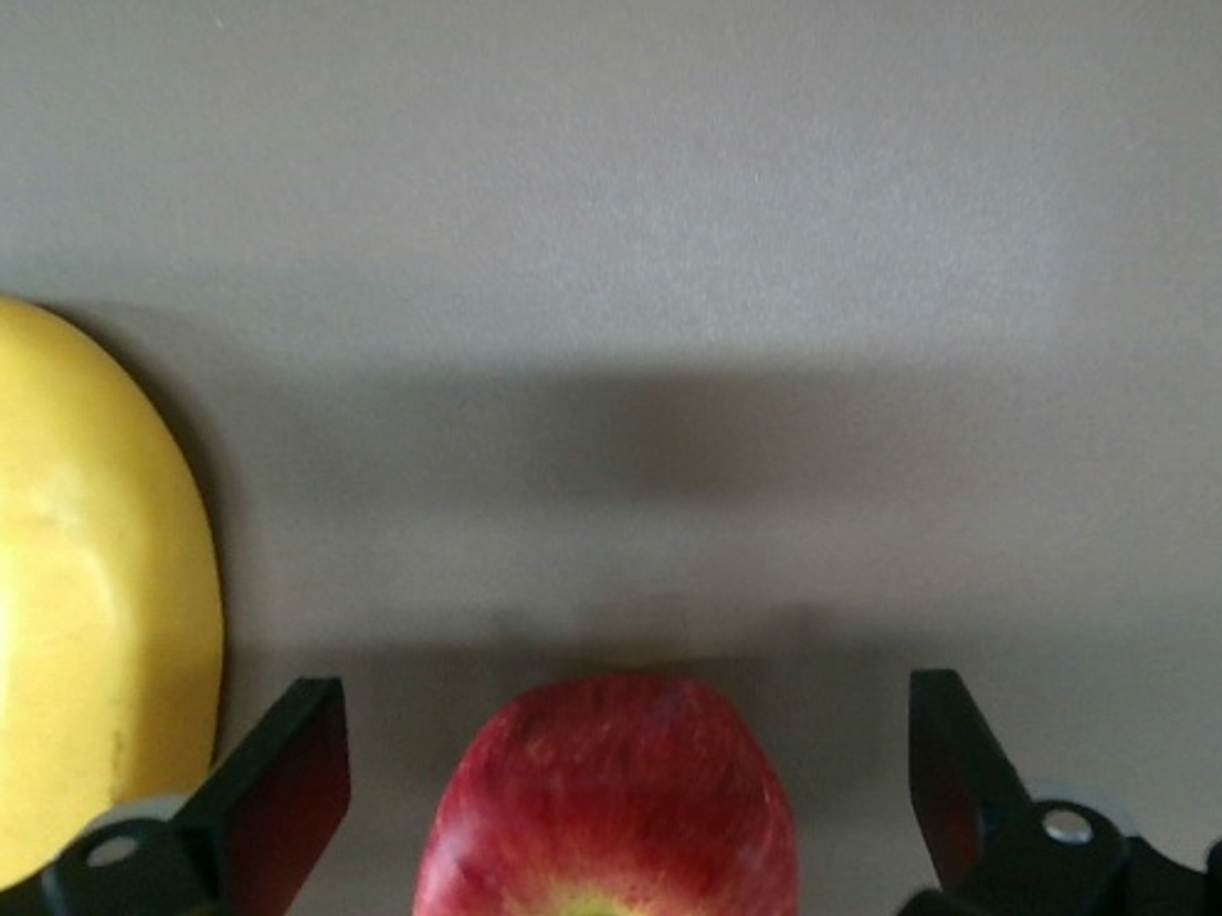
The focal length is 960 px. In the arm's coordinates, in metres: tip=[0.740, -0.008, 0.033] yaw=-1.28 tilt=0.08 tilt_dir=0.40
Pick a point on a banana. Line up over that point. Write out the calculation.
Banana: at (70, 571)
Going straight down, the gripper lands at: (636, 681)
Gap right in the image ≈ -0.101 m
Gap up in the image ≈ 0.021 m
Image right, in the arm's axes = (cos(yaw), sin(yaw)) = (cos(-1.28), sin(-1.28)) = (0.287, -0.958)
Image up, in the arm's axes = (-sin(yaw), cos(yaw)) = (0.958, 0.287)
Move = gap right · image right + gap up · image up = -0.101 · (0.287, -0.958) + 0.021 · (0.958, 0.287) = (-0.009, 0.103) m
Target = tip + move = (0.740, -0.008) + (-0.009, 0.103) = (0.731, 0.095) m
Length of the move = √((-0.009)² + 0.103²) = 0.103 m
Lined up before the move (within 0.02 m)? 0.103 ≥ 0.02, so no
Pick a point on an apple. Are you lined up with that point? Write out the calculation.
Apple: at (608, 806)
Going straight down, the gripper lands at: (636, 681)
Gap right in the image ≈ -0.003 m
Gap up in the image ≈ -0.011 m
Image right, in the arm's axes = (cos(yaw), sin(yaw)) = (cos(-1.28), sin(-1.28)) = (0.287, -0.958)
Image up, in the arm's axes = (-sin(yaw), cos(yaw)) = (0.958, 0.287)
Move = gap right · image right + gap up · image up = -0.003 · (0.287, -0.958) + (-0.011) · (0.958, 0.287) = (-0.011, 0.000) m
Target = tip + move = (0.740, -0.008) + (-0.011, 0.000) = (0.729, -0.008) m
Length of the move = √((-0.011)² + 0.000²) = 0.011 m
Lined up (within 0.02 m)? 0.011 < 0.02, so yes
